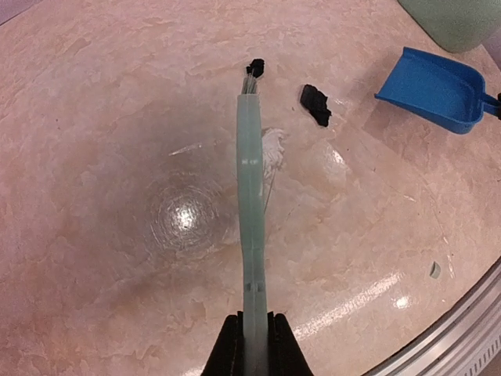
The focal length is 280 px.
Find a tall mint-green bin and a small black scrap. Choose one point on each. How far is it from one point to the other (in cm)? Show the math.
Tall mint-green bin: pixel (458, 23), depth ≈ 30.9 cm
Small black scrap: pixel (314, 101), depth ≈ 29.3 cm
Gap in the image plane ≈ 32.4 cm
Depth gap = 30.9 − 29.3 = 1.6 cm
Straight-line distance = √(gap in the image plane² + depth gap²) = √(32.4² + 1.6²) = 32.4 cm
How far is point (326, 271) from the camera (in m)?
0.255
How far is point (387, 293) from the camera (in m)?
0.254
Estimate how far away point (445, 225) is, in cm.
28.2
